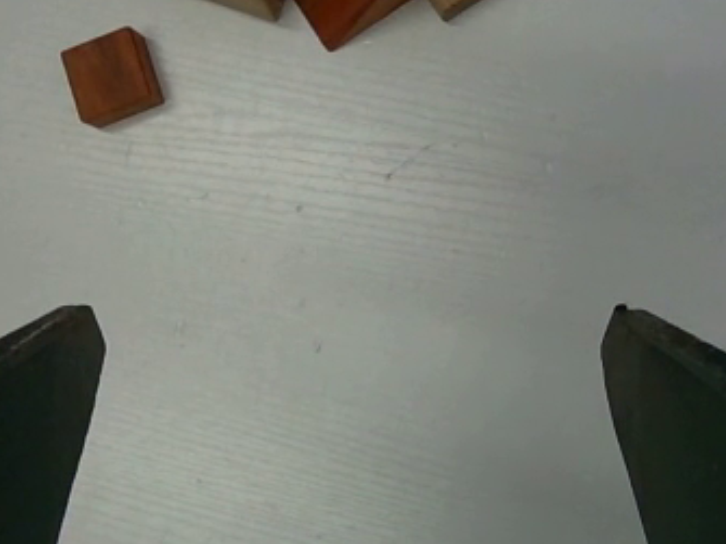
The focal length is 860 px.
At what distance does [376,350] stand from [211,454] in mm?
73

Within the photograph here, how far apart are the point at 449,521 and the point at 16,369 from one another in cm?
22.6

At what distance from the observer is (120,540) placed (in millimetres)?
326

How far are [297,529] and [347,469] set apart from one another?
0.029m

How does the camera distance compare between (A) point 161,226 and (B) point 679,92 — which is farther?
(A) point 161,226

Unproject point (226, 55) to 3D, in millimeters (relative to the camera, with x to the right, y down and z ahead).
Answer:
(-52, -83, 322)

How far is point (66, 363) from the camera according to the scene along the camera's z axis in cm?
13.4

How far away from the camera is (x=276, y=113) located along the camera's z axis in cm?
32.0

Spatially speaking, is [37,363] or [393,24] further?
[393,24]

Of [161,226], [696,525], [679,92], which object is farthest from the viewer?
[161,226]

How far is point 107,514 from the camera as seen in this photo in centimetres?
32.7

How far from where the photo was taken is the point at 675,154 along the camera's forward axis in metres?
0.304

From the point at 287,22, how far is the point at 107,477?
18.5cm

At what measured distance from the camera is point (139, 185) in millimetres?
326

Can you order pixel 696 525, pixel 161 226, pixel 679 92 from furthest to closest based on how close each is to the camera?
1. pixel 161 226
2. pixel 679 92
3. pixel 696 525

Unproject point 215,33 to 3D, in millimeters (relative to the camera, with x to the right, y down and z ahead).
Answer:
(-57, -92, 322)

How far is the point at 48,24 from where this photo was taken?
0.330 metres

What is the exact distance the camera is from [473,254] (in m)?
0.312

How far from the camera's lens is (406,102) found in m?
0.314

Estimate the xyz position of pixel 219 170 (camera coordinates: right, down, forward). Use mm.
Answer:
(-54, -39, 322)

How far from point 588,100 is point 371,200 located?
0.284ft

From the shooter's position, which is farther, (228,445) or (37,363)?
(228,445)

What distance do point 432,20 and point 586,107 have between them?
65 mm
